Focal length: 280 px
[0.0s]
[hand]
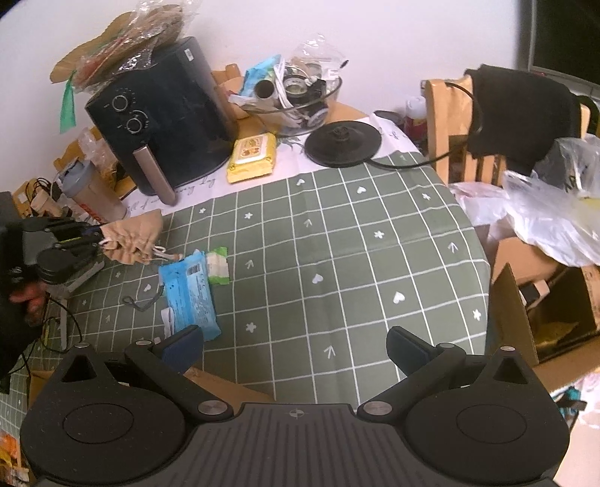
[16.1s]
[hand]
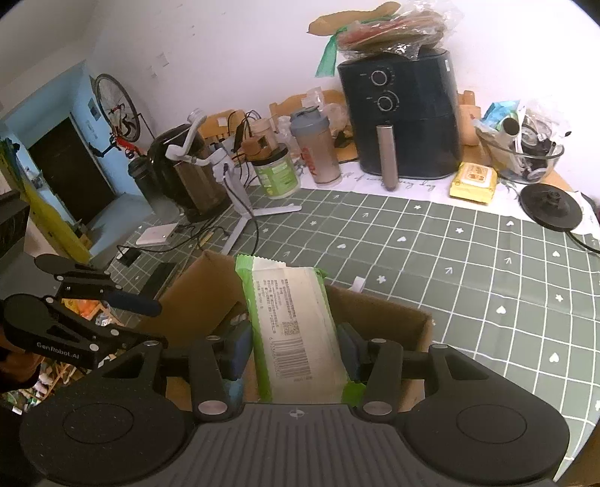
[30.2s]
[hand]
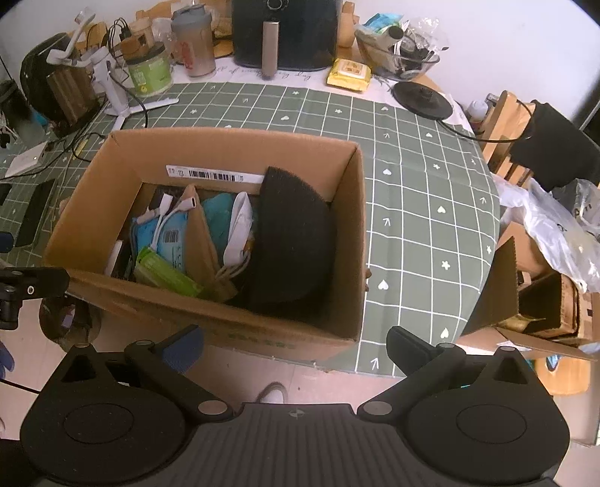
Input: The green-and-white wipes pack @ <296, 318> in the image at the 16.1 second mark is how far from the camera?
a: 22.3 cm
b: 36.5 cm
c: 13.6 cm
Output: c
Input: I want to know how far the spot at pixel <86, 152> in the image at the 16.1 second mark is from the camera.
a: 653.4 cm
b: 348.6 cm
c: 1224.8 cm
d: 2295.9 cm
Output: b
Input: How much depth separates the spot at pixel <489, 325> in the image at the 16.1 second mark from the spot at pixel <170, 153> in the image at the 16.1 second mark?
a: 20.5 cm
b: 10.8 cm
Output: a
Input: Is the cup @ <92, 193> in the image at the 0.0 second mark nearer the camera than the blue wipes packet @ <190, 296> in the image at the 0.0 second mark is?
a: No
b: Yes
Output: a
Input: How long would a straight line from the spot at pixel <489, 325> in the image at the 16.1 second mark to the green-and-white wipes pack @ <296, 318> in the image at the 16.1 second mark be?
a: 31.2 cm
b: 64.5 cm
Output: a
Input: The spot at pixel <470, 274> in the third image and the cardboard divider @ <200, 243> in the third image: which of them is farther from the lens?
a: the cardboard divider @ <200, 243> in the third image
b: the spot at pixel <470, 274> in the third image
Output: b
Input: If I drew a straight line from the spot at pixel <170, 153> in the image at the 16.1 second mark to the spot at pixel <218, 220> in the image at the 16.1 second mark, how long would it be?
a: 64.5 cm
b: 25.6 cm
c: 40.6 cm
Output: b
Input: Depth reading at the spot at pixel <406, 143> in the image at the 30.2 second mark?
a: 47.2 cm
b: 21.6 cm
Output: a
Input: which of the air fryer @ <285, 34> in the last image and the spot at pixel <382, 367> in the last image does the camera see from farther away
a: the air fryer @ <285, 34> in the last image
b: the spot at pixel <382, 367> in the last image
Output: a
